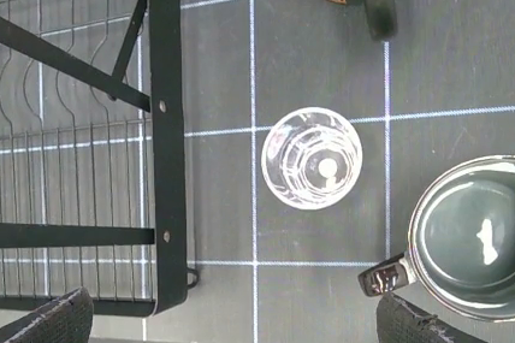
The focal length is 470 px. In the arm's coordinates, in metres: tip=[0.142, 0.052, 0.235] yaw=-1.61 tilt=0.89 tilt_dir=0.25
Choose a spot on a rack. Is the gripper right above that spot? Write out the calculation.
Rack: pixel (35, 169)
Going straight down, the gripper lands at: (338, 252)
Error right in the picture ≈ -0.289 m
Error up in the picture ≈ 0.075 m
Picture right, in the arm's axes = (cos(yaw), sin(yaw)) = (cos(-1.61), sin(-1.61)) = (-0.039, -0.999)
Picture up, in the arm's axes = (-sin(yaw), cos(yaw)) = (0.999, -0.039)
Move = error right · picture right + error up · picture up = -0.289 · (-0.039, -0.999) + 0.075 · (0.999, -0.039) = (0.086, 0.286) m
Target = tip + move = (0.142, 0.052) + (0.086, 0.286) = (0.228, 0.338) m
Length of the move = √(0.086² + 0.286²) = 0.299 m
Lined up (within 0.02 m)? 0.299 ≥ 0.02, so no
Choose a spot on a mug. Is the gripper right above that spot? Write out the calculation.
Mug: pixel (499, 232)
Going straight down, the gripper lands at: (338, 252)
Error right in the picture ≈ 0.111 m
Error up in the picture ≈ 0.016 m
Picture right, in the arm's axes = (cos(yaw), sin(yaw)) = (cos(-1.61), sin(-1.61)) = (-0.039, -0.999)
Picture up, in the arm's axes = (-sin(yaw), cos(yaw)) = (0.999, -0.039)
Move = error right · picture right + error up · picture up = 0.111 · (-0.039, -0.999) + 0.016 · (0.999, -0.039) = (0.012, -0.112) m
Target = tip + move = (0.142, 0.052) + (0.012, -0.112) = (0.154, -0.060) m
Length of the move = √(0.012² + (-0.112)²) = 0.113 m
Lined up (within 0.02 m)? 0.113 ≥ 0.02, so no
